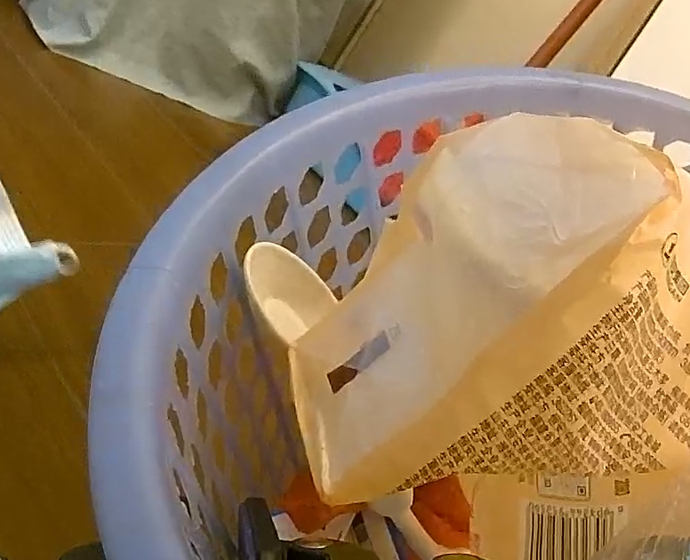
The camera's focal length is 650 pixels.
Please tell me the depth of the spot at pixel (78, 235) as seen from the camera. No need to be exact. about 411 millimeters
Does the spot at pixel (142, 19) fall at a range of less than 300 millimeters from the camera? no
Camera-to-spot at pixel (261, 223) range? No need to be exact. about 166 millimeters
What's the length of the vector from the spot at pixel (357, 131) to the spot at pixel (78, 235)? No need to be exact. about 281 millimeters
